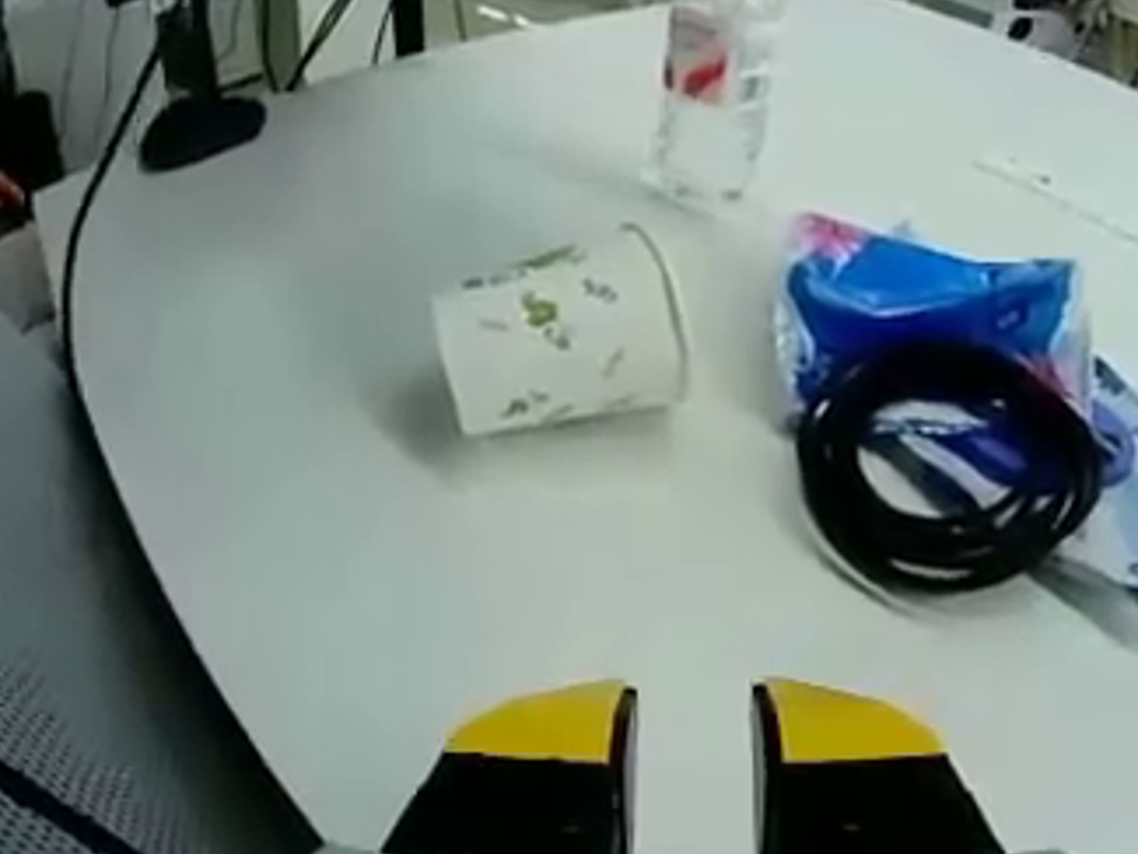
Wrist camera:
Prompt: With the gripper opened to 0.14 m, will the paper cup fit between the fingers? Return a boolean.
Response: true

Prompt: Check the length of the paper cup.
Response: 0.081 m

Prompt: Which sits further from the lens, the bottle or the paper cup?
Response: the bottle

